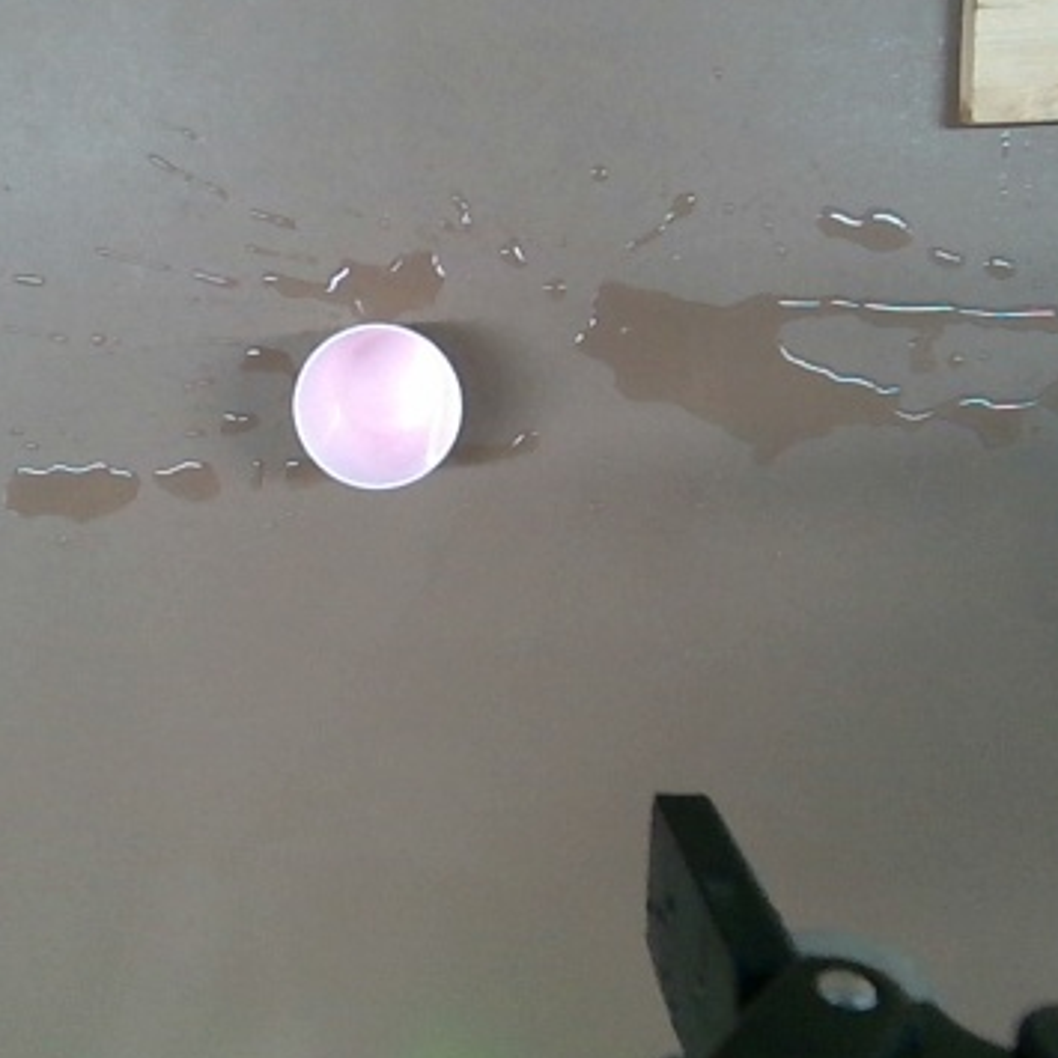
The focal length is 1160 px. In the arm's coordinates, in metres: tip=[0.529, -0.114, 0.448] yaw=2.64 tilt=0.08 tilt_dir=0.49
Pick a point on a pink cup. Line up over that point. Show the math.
Pink cup: pixel (379, 412)
Where the gripper would land: (401, 422)
Offset right in the picture ≈ -0.010 m
Offset up in the picture ≈ 0.004 m
Picture right, in the arm's axes = (cos(yaw), sin(yaw)) = (cos(2.64), sin(2.64)) = (-0.877, 0.481)
Picture up, in the arm's axes = (-sin(yaw), cos(yaw)) = (-0.481, -0.877)
Move = offset right × picture right + offset up × picture up = -0.010 × (-0.877, 0.481) + 0.004 × (-0.481, -0.877) = (0.007, -0.008) m
Goal = tip + move = (0.529, -0.114) + (0.007, -0.008) = (0.536, -0.122) m
Length of the move = √(0.007² + (-0.008)²) = 0.011 m
Lined up before the move (within 0.02 m)? 0.011 < 0.02, so yes
